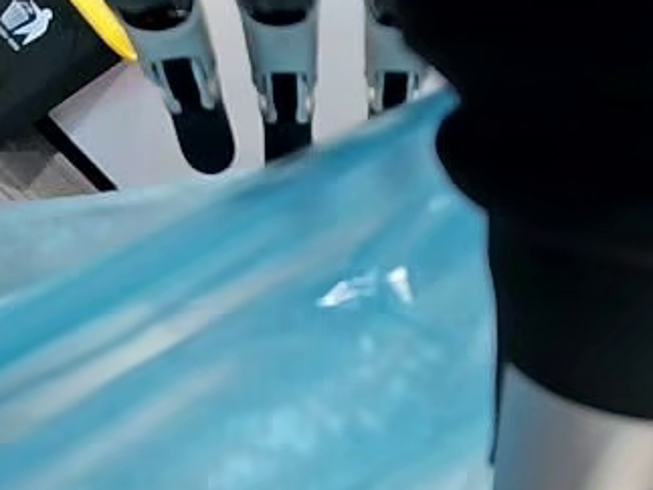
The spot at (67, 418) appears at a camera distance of 5.2 inches.
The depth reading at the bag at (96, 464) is 5.2 inches.
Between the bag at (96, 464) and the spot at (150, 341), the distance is 1.2 inches.
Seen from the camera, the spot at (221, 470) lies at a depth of 5.3 inches.
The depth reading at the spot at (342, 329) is 5.6 inches.
